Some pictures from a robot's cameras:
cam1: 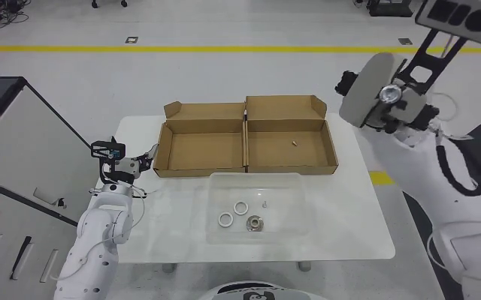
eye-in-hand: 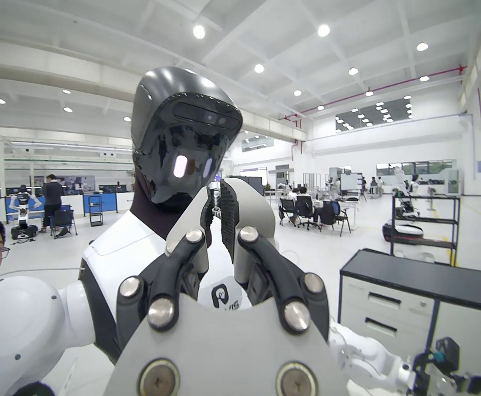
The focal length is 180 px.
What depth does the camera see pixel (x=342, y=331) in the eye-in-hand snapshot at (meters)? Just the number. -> 0.44
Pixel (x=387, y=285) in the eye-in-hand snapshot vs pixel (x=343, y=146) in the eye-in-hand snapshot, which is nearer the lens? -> pixel (x=387, y=285) in the eye-in-hand snapshot
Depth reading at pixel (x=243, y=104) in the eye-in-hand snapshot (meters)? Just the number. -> 6.47
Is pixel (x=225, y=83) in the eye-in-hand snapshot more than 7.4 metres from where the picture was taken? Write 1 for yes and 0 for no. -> 0
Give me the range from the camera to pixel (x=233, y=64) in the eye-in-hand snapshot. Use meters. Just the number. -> 4.59
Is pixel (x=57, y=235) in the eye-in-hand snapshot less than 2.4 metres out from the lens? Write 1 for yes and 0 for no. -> 0
